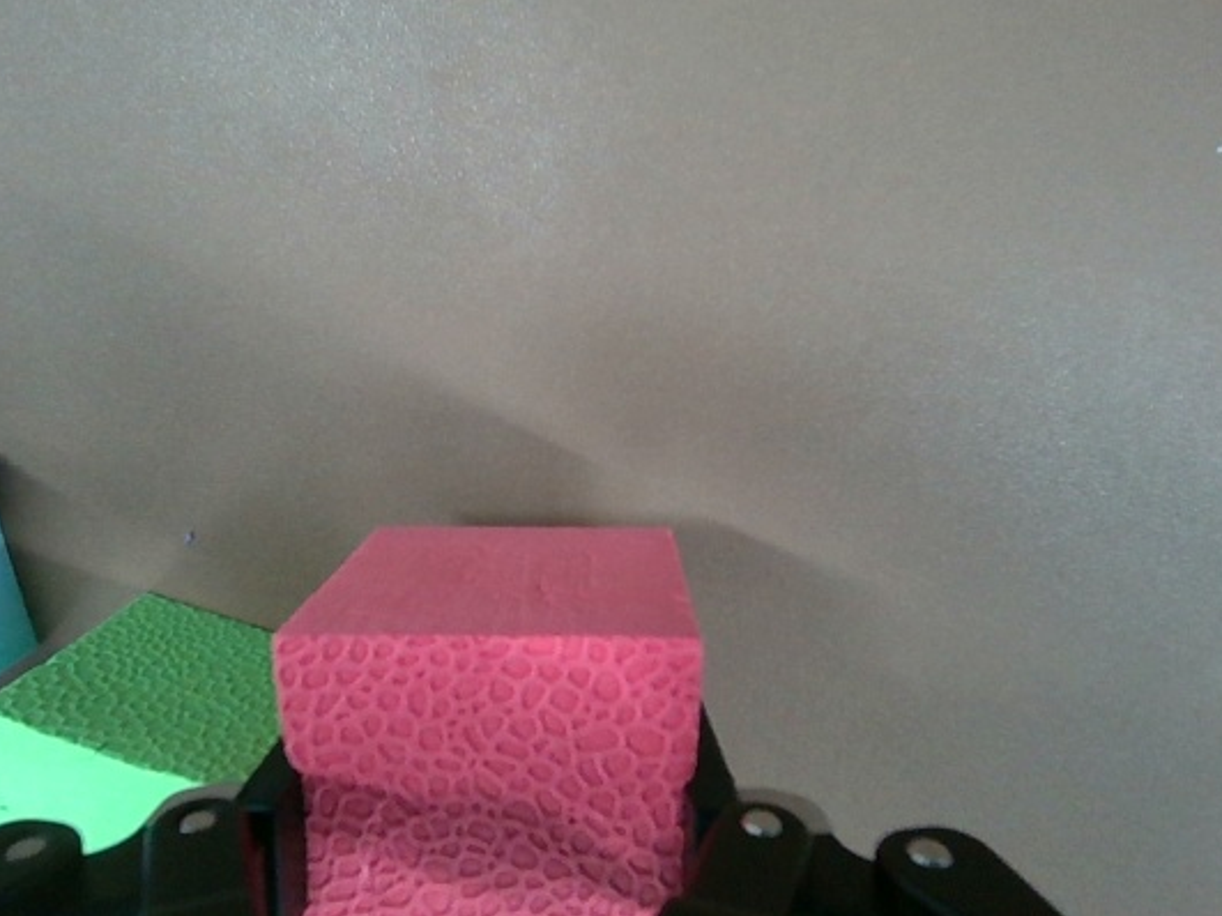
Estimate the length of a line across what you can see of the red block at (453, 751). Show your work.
Actual span ~ 5.9 cm
Edge pixels: (288, 751), (693, 751)
Span in the image = 693 - 288 = 405 px
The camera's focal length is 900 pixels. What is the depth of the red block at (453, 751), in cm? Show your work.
Depth = focal length * actual span / span in the image = 900 * 5.9 / 405 = 13.1 cm
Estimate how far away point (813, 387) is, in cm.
19.8
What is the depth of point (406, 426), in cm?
21.0
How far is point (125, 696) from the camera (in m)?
0.188
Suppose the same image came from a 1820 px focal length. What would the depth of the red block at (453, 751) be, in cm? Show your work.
Depth = focal length * actual span / span in the image = 1820 * 5.9 / 405 = 26.5 cm
